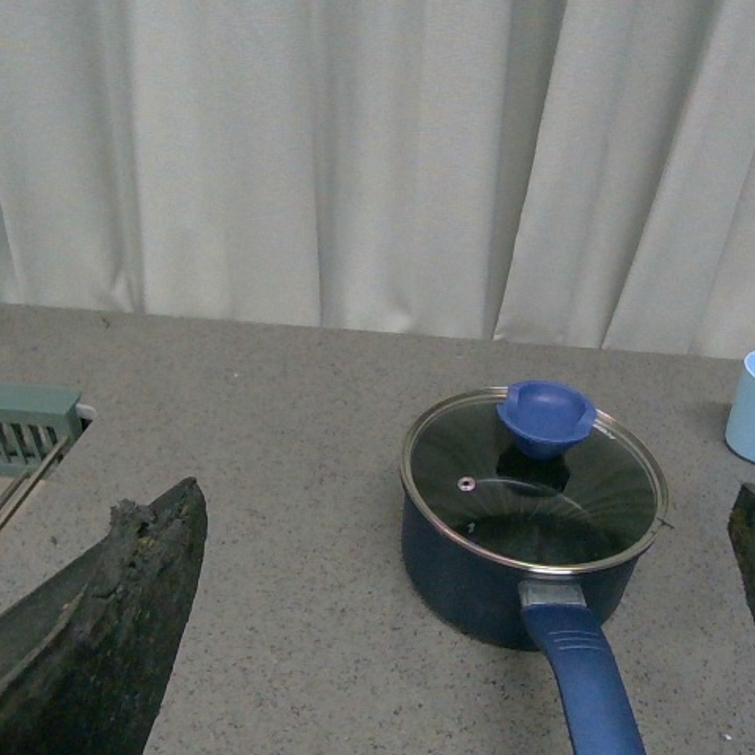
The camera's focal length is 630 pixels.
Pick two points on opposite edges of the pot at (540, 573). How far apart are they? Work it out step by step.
True span ≈ 14.0 cm
Edges: (402, 557), (628, 579)
Span in pixels = √((628 − 402)² + (579 − 557)²) = 227 px
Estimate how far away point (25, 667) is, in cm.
6.2
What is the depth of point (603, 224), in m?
0.646
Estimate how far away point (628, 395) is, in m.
0.645
